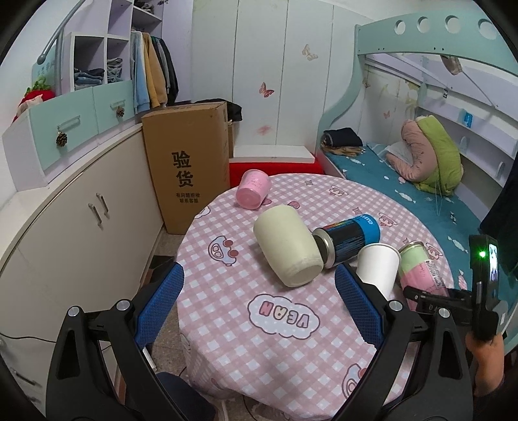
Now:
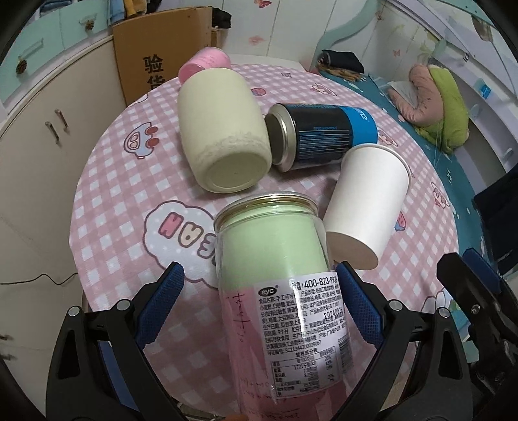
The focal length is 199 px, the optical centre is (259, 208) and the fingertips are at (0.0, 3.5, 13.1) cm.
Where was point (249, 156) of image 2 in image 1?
[314, 267]
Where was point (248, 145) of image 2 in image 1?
[314, 261]
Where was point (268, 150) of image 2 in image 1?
[321, 260]
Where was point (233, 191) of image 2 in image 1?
[300, 284]
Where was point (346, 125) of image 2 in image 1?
[360, 232]
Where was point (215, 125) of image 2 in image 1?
[293, 250]
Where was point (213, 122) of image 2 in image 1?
[291, 250]
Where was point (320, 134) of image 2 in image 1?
[346, 243]
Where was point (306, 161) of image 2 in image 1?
[340, 260]
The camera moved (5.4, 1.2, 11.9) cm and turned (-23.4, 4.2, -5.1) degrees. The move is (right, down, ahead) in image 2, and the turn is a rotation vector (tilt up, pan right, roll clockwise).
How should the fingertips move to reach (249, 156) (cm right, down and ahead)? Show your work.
Same point in image 1: (314, 267)
Lens distortion: too large to triangulate
Depth by eye ≈ 12.8 cm
Right of the camera = (x - centre x) · depth / focal length = (249 - 259) · 12.8 / 199 = -0.6 cm
Down from the camera = (y - centre y) · depth / focal length = (156 - 208) · 12.8 / 199 = -3.3 cm
Offset = (right, down, depth) - fingertips = (-0.6, -3.3, 12.8) - (0.0, 3.5, 13.1) = (-0.6, -6.8, -0.3) cm
If I closed now, would that point be between the fingertips? no
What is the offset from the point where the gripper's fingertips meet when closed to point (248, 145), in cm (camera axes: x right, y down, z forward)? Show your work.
Same point in image 1: (314, 261)
Lens distortion: too large to triangulate
Depth by eye ≈ 12.3 cm
Right of the camera = (x - centre x) · depth / focal length = (248 - 259) · 12.3 / 199 = -0.7 cm
Down from the camera = (y - centre y) · depth / focal length = (145 - 208) · 12.3 / 199 = -3.9 cm
Offset = (right, down, depth) - fingertips = (-0.7, -3.9, 12.3) - (0.0, 3.5, 13.1) = (-0.7, -7.4, -0.8) cm
If I closed now, would that point be between the fingertips? no
